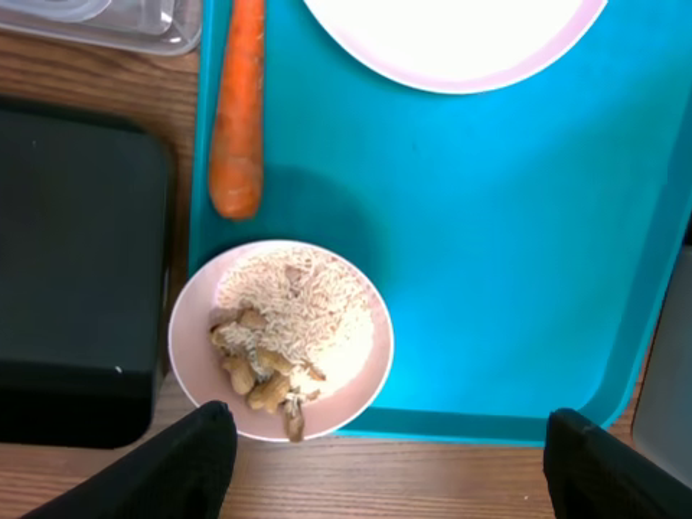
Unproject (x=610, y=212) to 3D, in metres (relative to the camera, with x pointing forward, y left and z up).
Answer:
(0.289, -0.172, 0.031)

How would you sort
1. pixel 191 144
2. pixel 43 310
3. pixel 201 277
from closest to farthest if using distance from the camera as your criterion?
pixel 201 277 < pixel 191 144 < pixel 43 310

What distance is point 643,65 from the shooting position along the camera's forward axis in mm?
265

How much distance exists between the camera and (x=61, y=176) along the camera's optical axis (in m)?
0.276

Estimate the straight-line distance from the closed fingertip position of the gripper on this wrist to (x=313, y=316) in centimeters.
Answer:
18.6

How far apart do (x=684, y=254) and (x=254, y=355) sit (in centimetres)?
28.8

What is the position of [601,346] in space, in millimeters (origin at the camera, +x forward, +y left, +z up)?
(316, -182, -62)

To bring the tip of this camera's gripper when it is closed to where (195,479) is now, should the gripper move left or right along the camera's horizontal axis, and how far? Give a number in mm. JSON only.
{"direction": "left", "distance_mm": 33}

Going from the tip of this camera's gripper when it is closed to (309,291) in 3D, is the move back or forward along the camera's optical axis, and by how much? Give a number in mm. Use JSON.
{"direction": "forward", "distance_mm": 184}

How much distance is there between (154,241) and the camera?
287 mm

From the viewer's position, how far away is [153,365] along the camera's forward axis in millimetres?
293

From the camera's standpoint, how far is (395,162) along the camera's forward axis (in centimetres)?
27.8

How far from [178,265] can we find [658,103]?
0.311 metres

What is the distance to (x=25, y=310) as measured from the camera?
0.296 meters

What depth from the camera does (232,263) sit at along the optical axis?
27.6 cm

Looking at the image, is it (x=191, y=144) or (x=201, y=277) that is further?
(x=191, y=144)

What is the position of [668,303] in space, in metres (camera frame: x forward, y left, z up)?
(0.304, -0.224, -0.031)

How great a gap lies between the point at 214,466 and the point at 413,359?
239 mm

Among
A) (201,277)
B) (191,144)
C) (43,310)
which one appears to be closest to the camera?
(201,277)

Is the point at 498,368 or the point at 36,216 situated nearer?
the point at 36,216

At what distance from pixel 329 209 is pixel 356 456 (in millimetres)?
180

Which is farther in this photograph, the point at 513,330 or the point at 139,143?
the point at 513,330

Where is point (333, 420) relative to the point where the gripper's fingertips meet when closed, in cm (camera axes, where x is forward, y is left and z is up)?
(18.0, 1.5, -6.0)

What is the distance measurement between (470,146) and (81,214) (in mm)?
229

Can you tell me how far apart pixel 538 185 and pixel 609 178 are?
0.047 meters

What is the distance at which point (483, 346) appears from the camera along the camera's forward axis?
1.028 ft

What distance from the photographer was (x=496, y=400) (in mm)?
325
